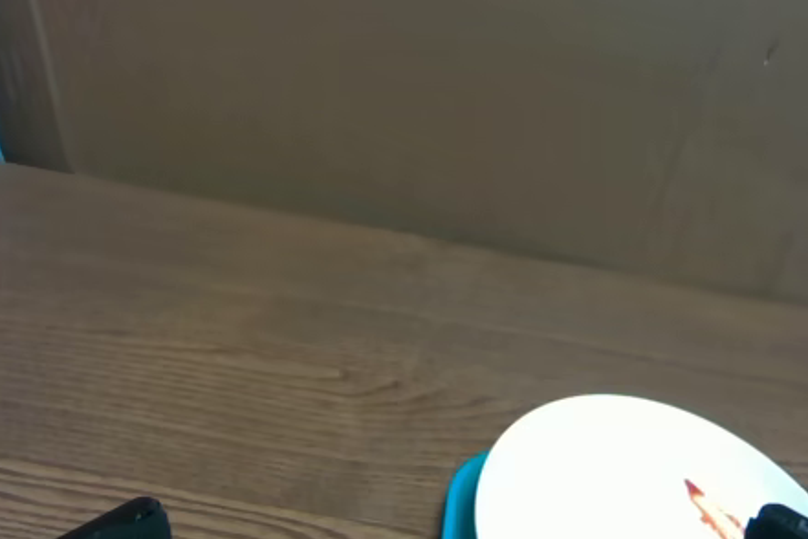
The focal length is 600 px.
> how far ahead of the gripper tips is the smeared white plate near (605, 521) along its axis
0.162 m or so.
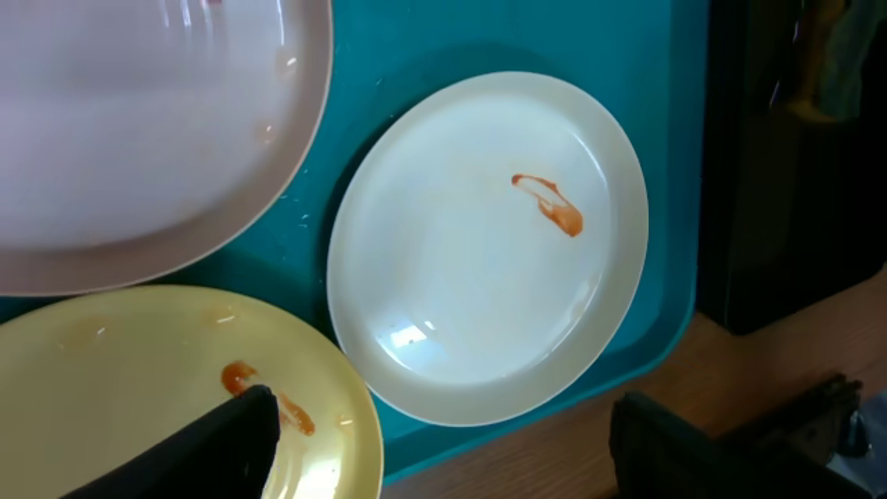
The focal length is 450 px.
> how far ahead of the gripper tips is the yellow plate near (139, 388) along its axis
0.074 m or so.
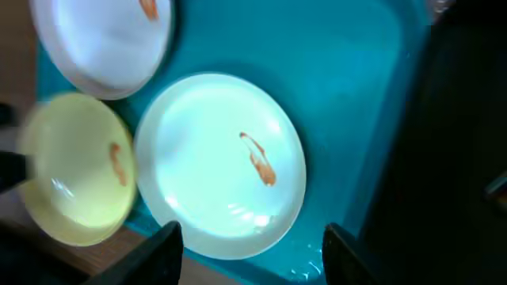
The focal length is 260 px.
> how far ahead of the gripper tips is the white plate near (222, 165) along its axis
0.181 m or so.
